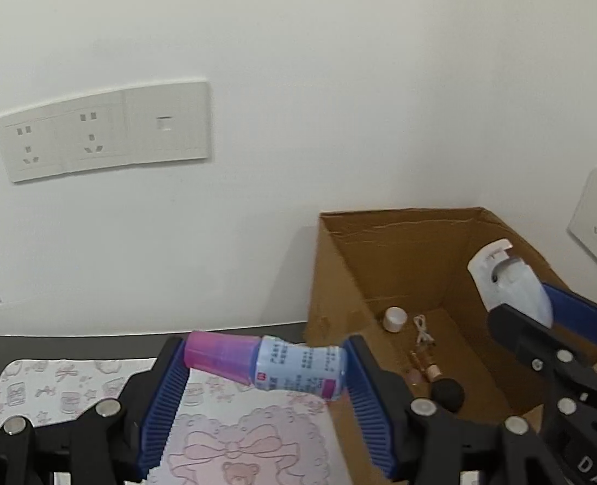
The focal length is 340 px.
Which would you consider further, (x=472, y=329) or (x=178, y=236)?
(x=472, y=329)

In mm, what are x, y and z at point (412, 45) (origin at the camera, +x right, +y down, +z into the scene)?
(136, -225, 320)

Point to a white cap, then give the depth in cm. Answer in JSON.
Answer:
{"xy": [395, 319], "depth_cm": 50.8}

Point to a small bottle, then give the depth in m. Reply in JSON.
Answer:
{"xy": [266, 368], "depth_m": 0.101}

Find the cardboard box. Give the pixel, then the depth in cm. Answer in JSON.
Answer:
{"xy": [343, 266], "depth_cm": 31.9}

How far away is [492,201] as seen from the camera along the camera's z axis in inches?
17.85

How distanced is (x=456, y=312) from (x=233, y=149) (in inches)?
17.77

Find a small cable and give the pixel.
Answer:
(423, 331)

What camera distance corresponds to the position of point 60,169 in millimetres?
305

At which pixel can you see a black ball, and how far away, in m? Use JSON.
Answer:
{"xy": [447, 392], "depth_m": 0.407}

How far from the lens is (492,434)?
2.51 inches

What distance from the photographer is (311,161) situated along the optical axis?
38.3cm

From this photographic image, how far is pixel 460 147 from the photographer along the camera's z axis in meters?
0.41

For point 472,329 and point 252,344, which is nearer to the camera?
point 252,344

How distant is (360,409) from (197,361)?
0.185ft

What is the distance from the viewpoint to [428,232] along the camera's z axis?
1.501 feet

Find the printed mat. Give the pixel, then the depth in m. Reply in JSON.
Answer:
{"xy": [237, 446], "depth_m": 0.360}

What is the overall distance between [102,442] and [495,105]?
1.706 feet

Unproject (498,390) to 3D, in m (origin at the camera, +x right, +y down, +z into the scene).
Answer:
(0.322, 0.224, 0.420)

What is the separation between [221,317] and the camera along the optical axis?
1.653 ft

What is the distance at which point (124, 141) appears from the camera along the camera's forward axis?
0.31m

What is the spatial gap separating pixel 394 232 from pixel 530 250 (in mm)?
199
